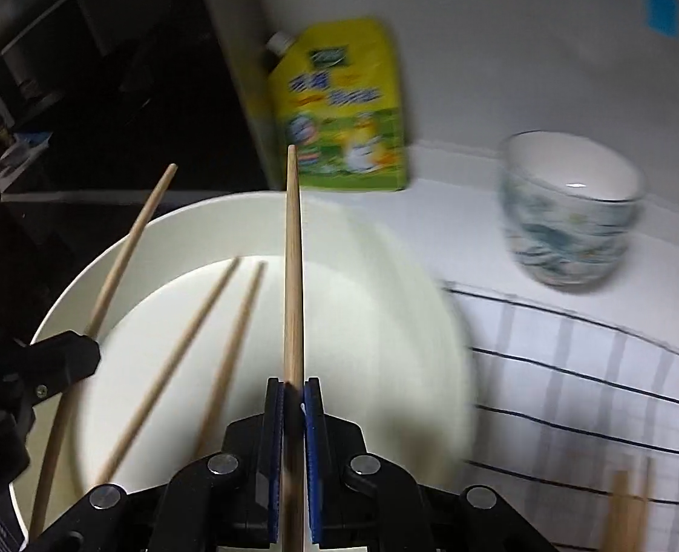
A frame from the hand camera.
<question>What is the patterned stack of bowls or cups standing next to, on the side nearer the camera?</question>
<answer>A wire rack</answer>
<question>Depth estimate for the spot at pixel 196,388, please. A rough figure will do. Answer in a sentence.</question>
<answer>The camera is 9 inches from the spot at pixel 196,388.</answer>
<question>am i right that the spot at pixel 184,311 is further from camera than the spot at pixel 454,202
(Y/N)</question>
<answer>N</answer>
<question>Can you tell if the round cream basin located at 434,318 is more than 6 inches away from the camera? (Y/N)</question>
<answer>Y</answer>
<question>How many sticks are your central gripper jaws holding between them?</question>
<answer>Your central jaws are holding one stick.</answer>
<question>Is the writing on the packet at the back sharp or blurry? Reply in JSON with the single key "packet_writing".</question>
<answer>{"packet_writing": "blurry"}</answer>
